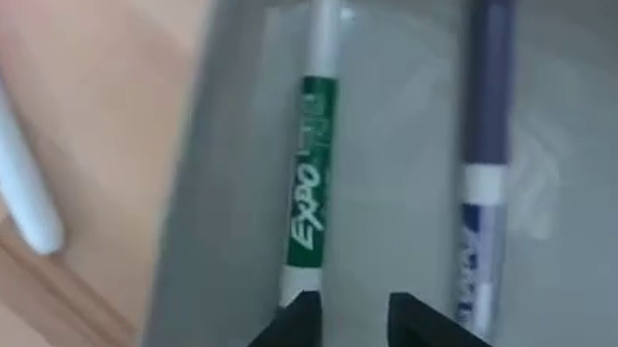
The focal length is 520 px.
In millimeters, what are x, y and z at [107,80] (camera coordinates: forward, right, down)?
(142, -55, -25)

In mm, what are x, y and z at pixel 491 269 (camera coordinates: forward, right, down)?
(137, 49, 26)

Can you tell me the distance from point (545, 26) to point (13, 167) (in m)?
0.148

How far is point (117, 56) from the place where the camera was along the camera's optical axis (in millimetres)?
142

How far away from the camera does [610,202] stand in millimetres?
144

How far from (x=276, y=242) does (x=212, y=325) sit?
3.0 centimetres

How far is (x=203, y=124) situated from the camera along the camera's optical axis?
0.142m

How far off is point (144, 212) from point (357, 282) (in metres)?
0.062

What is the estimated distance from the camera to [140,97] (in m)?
0.142

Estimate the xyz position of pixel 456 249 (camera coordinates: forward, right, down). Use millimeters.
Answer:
(143, 41, 21)

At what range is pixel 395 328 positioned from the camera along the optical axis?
0.308 ft

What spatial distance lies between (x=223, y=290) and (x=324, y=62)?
0.222 feet

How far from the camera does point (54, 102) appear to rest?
14.2cm

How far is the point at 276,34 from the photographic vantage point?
0.470 ft

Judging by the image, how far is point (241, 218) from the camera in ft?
0.465

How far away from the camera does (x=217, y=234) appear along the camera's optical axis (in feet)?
0.465

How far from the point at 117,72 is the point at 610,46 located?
0.446 ft

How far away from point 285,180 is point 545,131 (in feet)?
0.240
